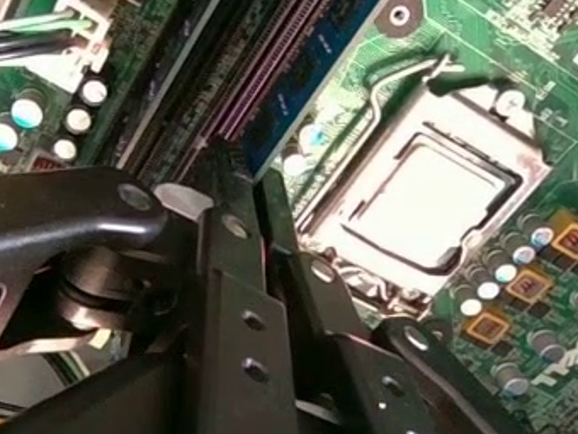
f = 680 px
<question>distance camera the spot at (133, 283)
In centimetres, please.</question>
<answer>around 11.3cm</answer>
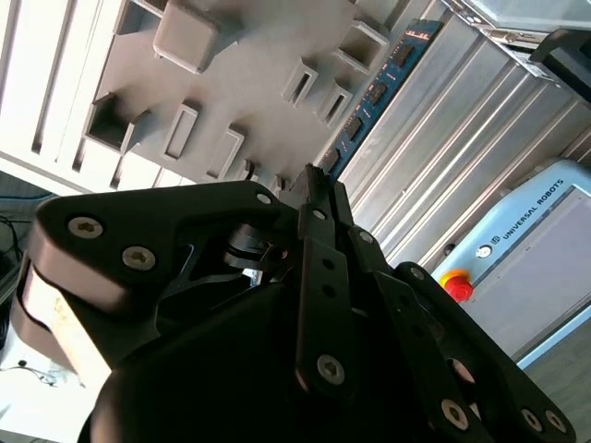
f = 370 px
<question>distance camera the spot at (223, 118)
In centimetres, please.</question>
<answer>around 34.7cm</answer>
